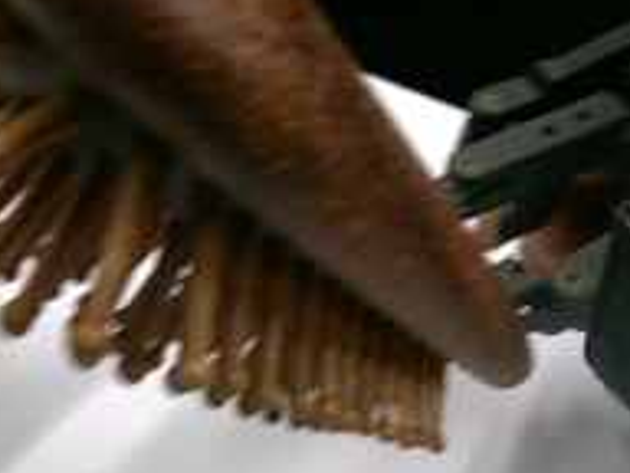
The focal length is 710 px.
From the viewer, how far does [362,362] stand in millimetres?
105

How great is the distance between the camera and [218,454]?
10.18 inches

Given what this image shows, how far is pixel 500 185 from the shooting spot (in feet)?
0.66

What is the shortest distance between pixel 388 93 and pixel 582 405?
10.95 inches

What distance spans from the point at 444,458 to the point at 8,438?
0.17 m

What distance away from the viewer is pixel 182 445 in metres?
0.26

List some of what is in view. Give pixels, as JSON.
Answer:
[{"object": "bristles", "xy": [224, 336]}]

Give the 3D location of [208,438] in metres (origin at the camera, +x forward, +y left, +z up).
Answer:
(0.263, 0.040, -0.076)

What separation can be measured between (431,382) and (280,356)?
3.5 centimetres

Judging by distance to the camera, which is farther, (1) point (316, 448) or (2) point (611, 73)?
(1) point (316, 448)

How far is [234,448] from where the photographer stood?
263 millimetres

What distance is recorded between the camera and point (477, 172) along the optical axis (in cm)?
19.6

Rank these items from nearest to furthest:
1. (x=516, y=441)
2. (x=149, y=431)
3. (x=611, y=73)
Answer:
(x=611, y=73)
(x=149, y=431)
(x=516, y=441)

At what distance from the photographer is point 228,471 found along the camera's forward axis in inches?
10.03

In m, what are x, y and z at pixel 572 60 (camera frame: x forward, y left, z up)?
(0.210, -0.069, 0.048)

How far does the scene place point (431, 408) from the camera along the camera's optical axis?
0.12 metres

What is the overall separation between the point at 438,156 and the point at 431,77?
0.19m

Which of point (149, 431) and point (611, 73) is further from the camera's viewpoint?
point (149, 431)
